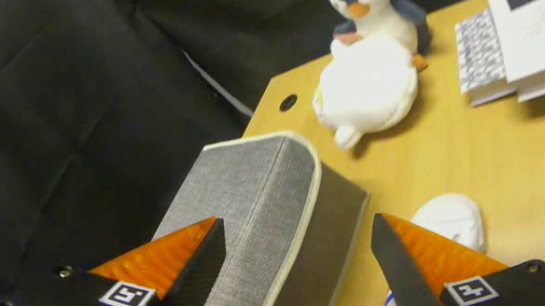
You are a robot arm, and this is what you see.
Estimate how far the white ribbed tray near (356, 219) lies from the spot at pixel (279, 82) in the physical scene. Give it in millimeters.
Not in this picture.

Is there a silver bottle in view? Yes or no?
No.

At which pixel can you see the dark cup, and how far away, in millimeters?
Not visible.

